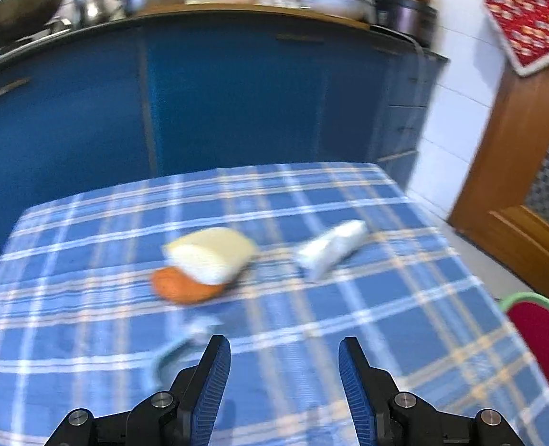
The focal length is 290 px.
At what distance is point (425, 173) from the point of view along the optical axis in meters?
1.363

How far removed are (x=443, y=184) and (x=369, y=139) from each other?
57.8cm

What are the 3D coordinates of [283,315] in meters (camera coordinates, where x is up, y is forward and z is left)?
(-0.074, 0.228, -0.007)

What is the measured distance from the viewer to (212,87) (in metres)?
0.558

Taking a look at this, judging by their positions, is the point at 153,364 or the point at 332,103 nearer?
the point at 153,364

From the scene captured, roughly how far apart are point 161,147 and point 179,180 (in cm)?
22.2

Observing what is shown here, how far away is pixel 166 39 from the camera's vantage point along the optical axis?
0.438 m

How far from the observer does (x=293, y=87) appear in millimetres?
688

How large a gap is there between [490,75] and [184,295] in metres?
1.406

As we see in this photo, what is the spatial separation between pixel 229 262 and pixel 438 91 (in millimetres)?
1391

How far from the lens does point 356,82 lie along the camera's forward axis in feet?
2.683

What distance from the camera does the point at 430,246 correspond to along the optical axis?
308 mm

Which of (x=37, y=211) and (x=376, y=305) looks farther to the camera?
(x=37, y=211)

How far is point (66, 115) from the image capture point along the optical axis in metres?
0.393

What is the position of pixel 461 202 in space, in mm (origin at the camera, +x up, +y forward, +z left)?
(127, 1201, -883)

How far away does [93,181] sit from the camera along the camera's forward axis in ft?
1.617

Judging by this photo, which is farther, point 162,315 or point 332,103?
point 332,103
